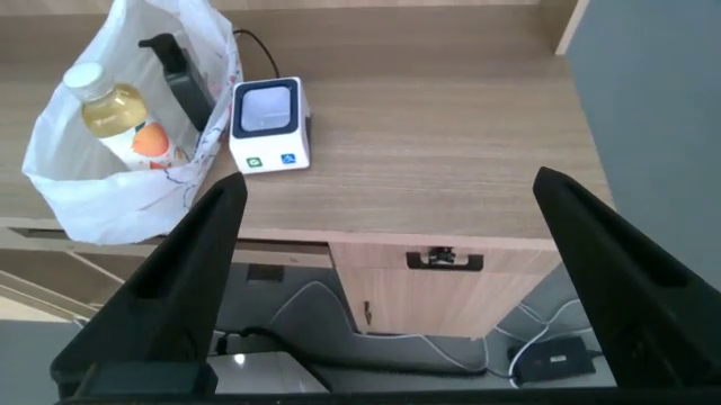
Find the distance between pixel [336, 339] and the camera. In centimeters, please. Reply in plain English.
Seen from the camera, pixel [336, 339] lies at a depth of 107.8 centimeters.
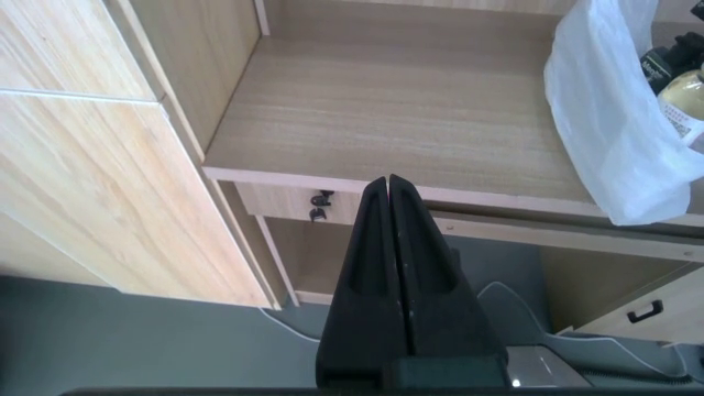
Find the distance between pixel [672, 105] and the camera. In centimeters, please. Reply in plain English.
Seen from the camera, pixel [672, 105] lies at a depth of 41.9 centimeters.
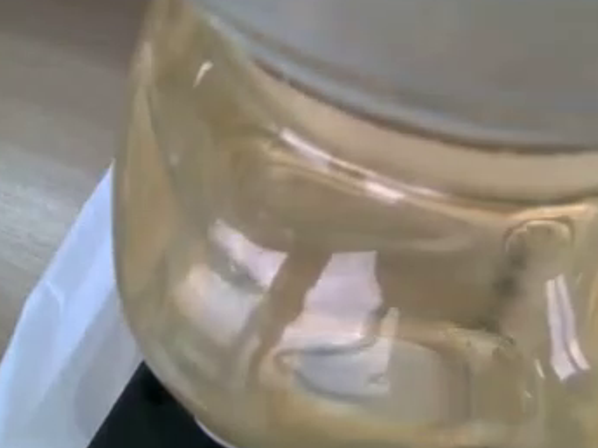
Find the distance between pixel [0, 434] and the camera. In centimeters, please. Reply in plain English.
Seen from the camera, pixel [0, 434] lies at a depth of 23.5 centimeters.
